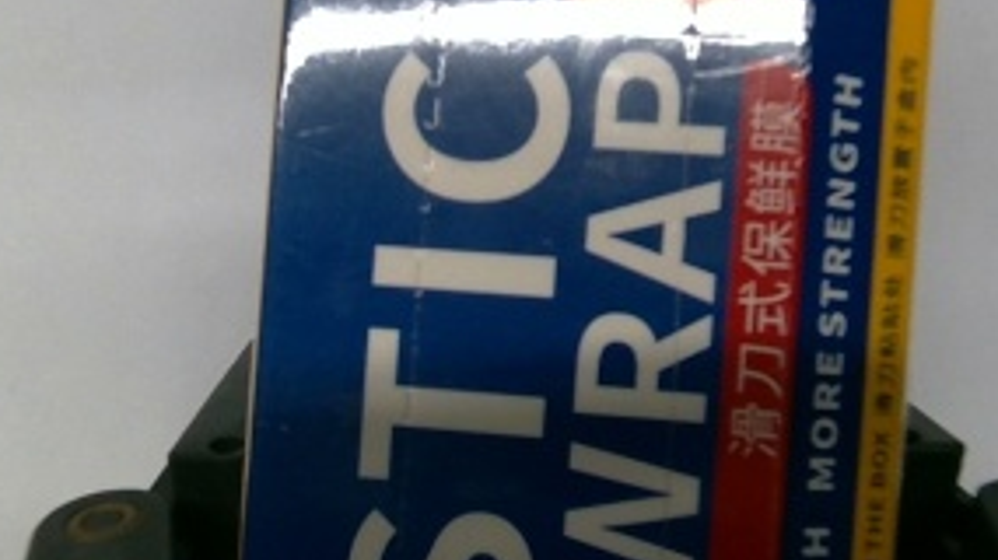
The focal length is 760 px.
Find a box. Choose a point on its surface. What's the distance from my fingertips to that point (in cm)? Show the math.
Where the fingertips would meet: at (524, 362), depth: about 11.2 cm
Box: at (565, 334), depth: about 5.5 cm
Forward = object depth - fingertip depth = 5.5 - 11.2 = -5.7 cm
Right of the fingertips: about -0.2 cm
Down from the fingertips: about -0.5 cm
Total distance = sqrt(forward^2 + right^2 + down^2) = sqrt((-5.7)^2 + (-0.2)^2 + (-0.5)^2) = 5.7 cm
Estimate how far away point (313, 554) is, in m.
0.057
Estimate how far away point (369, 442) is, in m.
0.056
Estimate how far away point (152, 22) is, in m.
0.114
